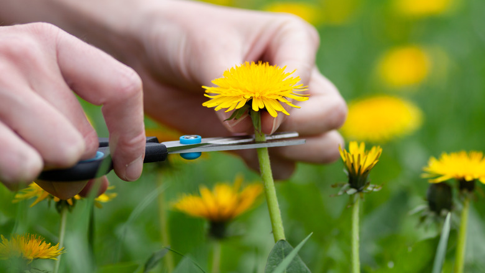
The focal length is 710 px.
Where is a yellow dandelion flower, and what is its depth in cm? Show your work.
Pixel: (254, 88)
Edges: (206, 91), (305, 87)
Size in pixels = √((305 - 206)² + (91 - 87)²) = 99 px
True size ≈ 4.0 cm
Distance = focal length · true size / size in pixels = 710 · 4.0 / 99 = 28.7 cm
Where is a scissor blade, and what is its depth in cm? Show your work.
Pixel: (230, 142)
Edges: (166, 148), (297, 136)
Size in pixels = √((297 - 166)² + (148 - 136)²) = 132 px
True size ≈ 5.9 cm
Distance = focal length · true size / size in pixels = 710 · 5.9 / 132 = 31.7 cm
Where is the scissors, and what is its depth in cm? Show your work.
Pixel: (163, 151)
Edges: (40, 175), (297, 134)
Size in pixels = √((297 - 40)² + (175 - 134)²) = 260 px
True size ≈ 11.2 cm
Distance = focal length · true size / size in pixels = 710 · 11.2 / 260 = 30.6 cm
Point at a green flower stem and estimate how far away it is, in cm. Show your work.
Pixel: (268, 182)
Edges: (254, 111), (279, 239)
Size in pixels = √((279 - 254)² + (239 - 111)²) = 130 px
True size ≈ 5.4 cm
Distance = focal length · true size / size in pixels = 710 · 5.4 / 130 = 29.5 cm
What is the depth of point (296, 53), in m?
0.391
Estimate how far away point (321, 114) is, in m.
0.401
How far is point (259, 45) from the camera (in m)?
0.424
